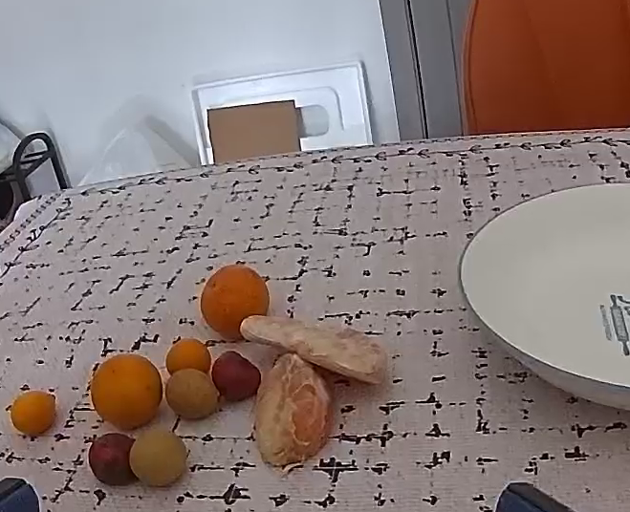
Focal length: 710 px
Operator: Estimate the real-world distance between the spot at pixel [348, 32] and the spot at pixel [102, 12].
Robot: 0.68 metres
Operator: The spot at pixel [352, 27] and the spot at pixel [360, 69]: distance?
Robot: 0.11 metres
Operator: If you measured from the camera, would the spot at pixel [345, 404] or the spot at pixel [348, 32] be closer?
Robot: the spot at pixel [345, 404]
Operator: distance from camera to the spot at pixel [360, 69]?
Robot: 1.82 metres
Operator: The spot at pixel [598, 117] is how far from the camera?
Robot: 0.83 metres
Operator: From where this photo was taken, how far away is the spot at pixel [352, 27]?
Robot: 1.78 metres
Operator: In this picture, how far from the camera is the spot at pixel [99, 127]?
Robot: 2.00 metres
